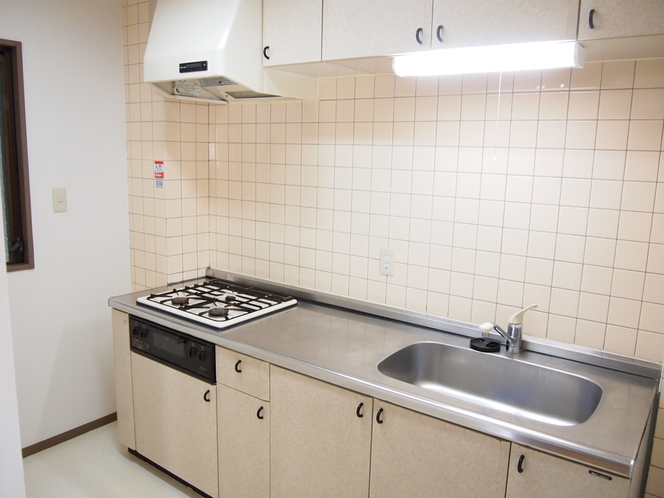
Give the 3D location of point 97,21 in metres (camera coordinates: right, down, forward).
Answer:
(-1.27, -1.23, 2.86)

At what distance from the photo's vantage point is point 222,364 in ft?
7.37

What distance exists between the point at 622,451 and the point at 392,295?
1.21 metres

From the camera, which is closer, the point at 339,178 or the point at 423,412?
the point at 423,412

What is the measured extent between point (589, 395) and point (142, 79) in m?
2.62

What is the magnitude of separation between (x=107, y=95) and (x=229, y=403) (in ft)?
6.11

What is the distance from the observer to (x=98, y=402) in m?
3.18

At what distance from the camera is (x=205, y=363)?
7.56ft

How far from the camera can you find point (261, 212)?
2.86m

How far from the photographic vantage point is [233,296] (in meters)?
2.69

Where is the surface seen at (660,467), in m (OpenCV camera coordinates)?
(1.11, 0.74, 1.78)

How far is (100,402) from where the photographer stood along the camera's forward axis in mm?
3189

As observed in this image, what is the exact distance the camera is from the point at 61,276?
289 cm

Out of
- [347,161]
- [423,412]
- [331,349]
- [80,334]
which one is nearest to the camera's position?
[423,412]

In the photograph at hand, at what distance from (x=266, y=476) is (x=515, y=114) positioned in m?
1.75

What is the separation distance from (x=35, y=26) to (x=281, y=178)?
143cm

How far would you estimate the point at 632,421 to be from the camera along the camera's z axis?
154 centimetres

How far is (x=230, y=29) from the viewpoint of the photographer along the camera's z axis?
6.91ft

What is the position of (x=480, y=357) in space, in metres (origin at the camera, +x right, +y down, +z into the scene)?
(0.58, 0.42, 2.07)

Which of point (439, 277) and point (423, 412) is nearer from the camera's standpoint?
point (423, 412)

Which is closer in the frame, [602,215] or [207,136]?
[602,215]

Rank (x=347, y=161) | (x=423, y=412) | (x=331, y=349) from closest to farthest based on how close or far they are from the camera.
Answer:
(x=423, y=412), (x=331, y=349), (x=347, y=161)

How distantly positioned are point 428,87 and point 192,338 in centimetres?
148
